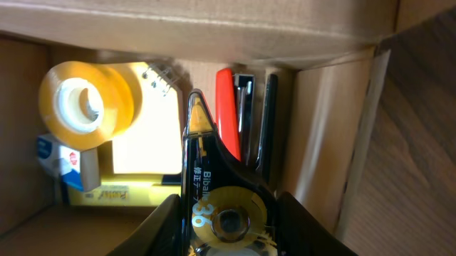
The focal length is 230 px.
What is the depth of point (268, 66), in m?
0.15
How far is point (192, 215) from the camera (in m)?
0.08
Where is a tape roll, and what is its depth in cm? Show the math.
Location: (86, 98)
Edges: (44, 122), (125, 81)
Apparent size = √((125 − 44)² + (122 − 81)²) = 91 px
Actual size ≈ 5.8 cm
Distance from the camera = focal length × actual size / apparent size = 230 × 5.8 / 91 = 14.7 cm
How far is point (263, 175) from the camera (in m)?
0.16
